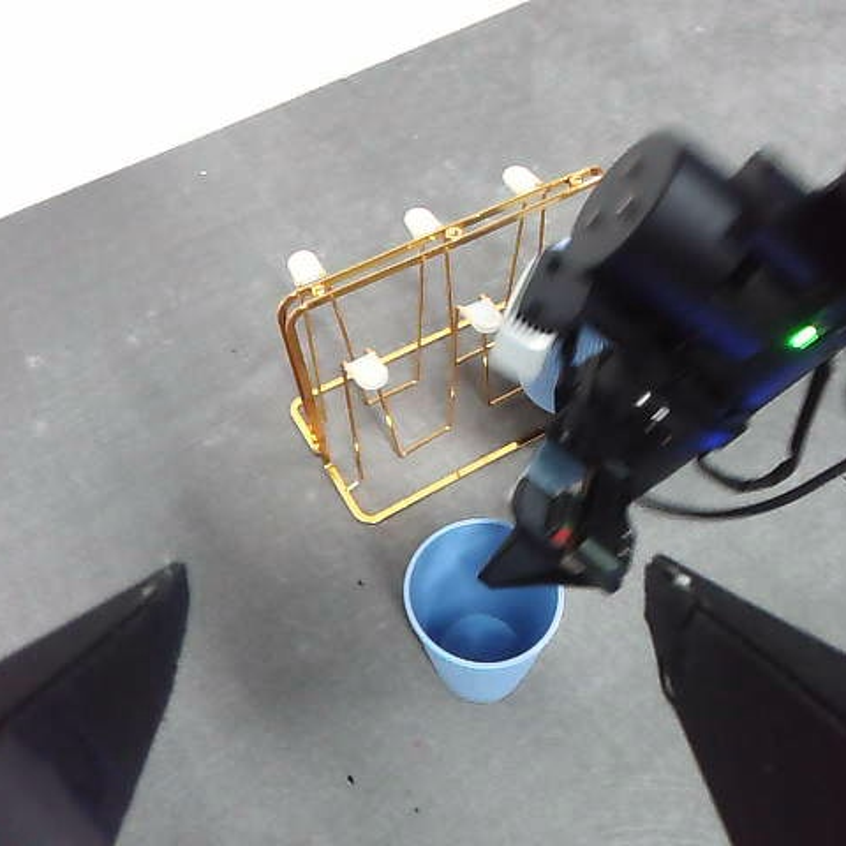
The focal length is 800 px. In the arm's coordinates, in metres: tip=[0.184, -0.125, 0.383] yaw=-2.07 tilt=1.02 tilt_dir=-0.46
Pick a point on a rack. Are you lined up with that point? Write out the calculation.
Rack: pixel (363, 371)
Where the gripper would land if lowered vertically: below the image
Error right in the image ≈ -0.044 m
Error up in the image ≈ 0.245 m
Image right, in the arm's axes = (cos(yaw), sin(yaw)) = (cos(-2.07), sin(-2.07)) = (-0.479, -0.878)
Image up, in the arm's axes = (-sin(yaw), cos(yaw)) = (0.878, -0.479)
Move = error right × image right + error up × image up = -0.044 × (-0.479, -0.878) + 0.245 × (0.878, -0.479) = (0.236, -0.079) m
Target = tip + move = (0.184, -0.125) + (0.236, -0.079) = (0.420, -0.204) m
Distance to move = √(0.236² + (-0.079)²) = 0.249 m
Lined up (within 0.02 m)? 0.249 ≥ 0.02, so no
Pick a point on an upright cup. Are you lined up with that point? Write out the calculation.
Upright cup: pixel (485, 612)
Where the gripper would land if lowered vertically: below the image
Error right in the image ≈ 0.022 m
Error up in the image ≈ 0.160 m
Image right, in the arm's axes = (cos(yaw), sin(yaw)) = (cos(-2.07), sin(-2.07)) = (-0.479, -0.878)
Image up, in the arm's axes = (-sin(yaw), cos(yaw)) = (0.878, -0.479)
Move = error right × image right + error up × image up = 0.022 × (-0.479, -0.878) + 0.160 × (0.878, -0.479) = (0.130, -0.096) m
Target = tip + move = (0.184, -0.125) + (0.130, -0.096) = (0.314, -0.221) m
Distance to move = √(0.130² + (-0.096)²) = 0.162 m
Lined up (within 0.02 m)? 0.162 ≥ 0.02, so no
